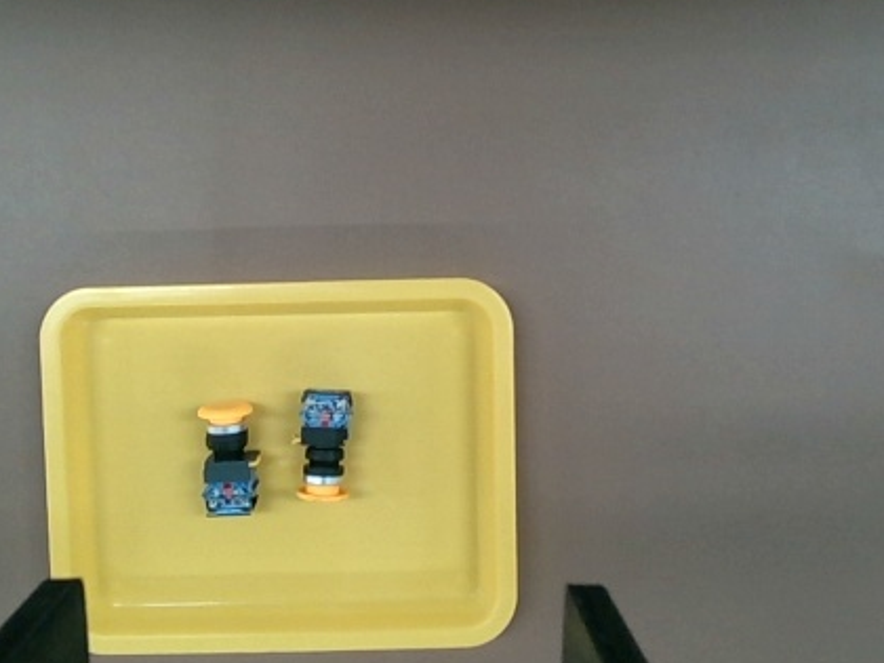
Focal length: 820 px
For a 0.15 m opening, is the yellow tray at [398, 567] narrow enough?

nope

If I'm looking through this camera, how far away is the yellow tray at [398, 567]? Tell me briefly.

Maybe 0.61 m.

